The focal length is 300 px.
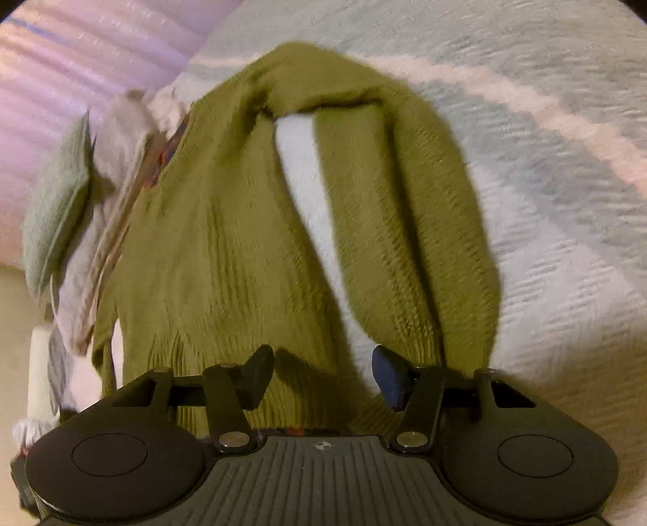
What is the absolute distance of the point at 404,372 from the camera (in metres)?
0.094

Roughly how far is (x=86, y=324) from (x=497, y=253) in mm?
875

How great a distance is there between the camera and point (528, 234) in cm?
11.3

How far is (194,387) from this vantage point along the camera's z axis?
0.082 meters

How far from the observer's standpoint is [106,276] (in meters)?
0.607

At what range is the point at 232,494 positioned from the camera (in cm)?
4.0

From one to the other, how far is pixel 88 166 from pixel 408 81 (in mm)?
710

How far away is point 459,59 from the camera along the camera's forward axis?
15.0 centimetres

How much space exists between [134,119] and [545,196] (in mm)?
747

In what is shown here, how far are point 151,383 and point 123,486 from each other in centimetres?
4.6

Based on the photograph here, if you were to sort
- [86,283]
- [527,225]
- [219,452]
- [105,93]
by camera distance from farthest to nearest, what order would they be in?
1. [105,93]
2. [86,283]
3. [527,225]
4. [219,452]

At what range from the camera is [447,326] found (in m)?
0.117

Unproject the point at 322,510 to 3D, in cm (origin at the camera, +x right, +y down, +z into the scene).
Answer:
(0.1, 3.8, 3.9)

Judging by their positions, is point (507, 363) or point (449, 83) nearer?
point (507, 363)

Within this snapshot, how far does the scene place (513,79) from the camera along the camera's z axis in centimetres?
12.2

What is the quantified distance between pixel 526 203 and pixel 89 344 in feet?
3.153

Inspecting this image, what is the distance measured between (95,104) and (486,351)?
1.681m

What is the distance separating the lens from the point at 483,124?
0.135 meters

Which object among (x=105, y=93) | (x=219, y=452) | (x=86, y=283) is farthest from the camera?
(x=105, y=93)

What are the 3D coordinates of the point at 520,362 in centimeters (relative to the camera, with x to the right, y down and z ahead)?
(8.9, 3.7, 10.5)

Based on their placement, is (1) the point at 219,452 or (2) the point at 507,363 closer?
(1) the point at 219,452

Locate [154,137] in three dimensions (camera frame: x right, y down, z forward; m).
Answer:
(-0.346, -0.297, 0.508)

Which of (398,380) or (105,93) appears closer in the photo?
(398,380)
